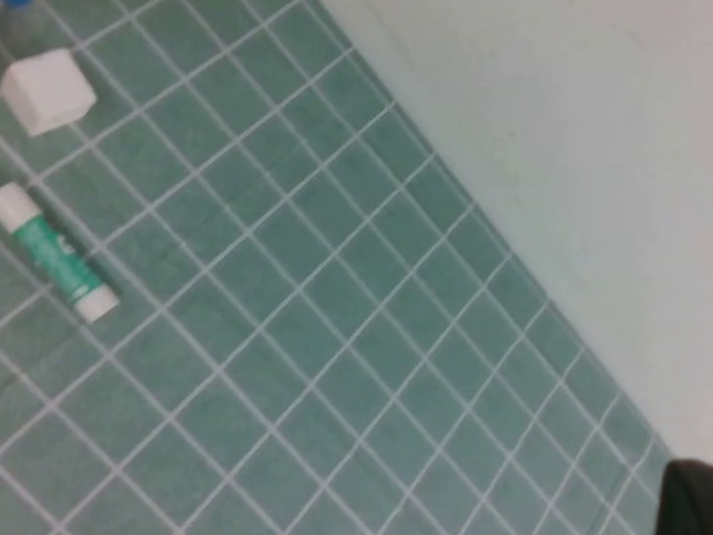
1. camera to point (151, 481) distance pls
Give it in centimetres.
46.8cm.
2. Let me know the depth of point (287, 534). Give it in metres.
0.503m.
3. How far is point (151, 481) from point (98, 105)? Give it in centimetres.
22.5cm.
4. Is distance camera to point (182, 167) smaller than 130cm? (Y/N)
Y.
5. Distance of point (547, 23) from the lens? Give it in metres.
0.545m.
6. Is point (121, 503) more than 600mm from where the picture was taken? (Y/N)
N.
